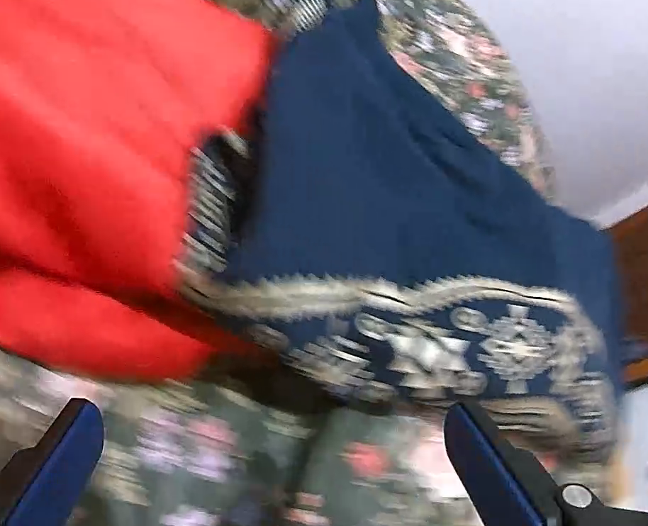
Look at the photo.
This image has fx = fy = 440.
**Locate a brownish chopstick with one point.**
The camera can't see the brownish chopstick from here.

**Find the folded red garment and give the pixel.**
39,146

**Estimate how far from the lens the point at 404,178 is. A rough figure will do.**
21 centimetres.

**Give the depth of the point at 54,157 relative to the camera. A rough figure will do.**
11 centimetres.

